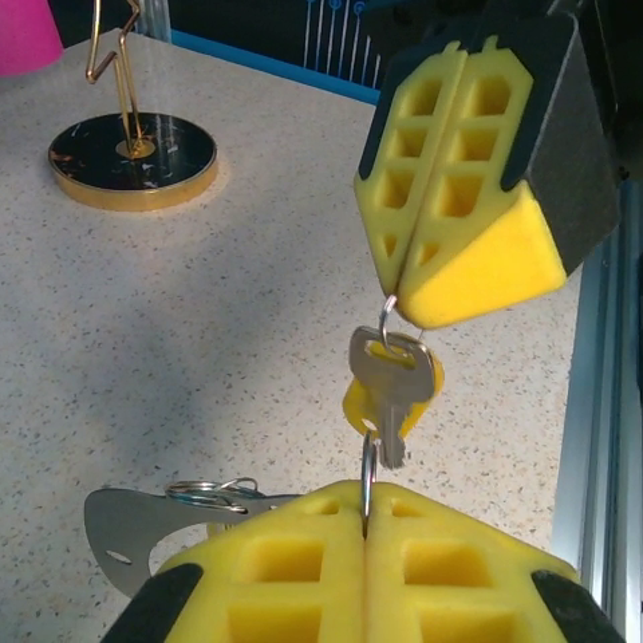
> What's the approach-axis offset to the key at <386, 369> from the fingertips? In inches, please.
1.2 in
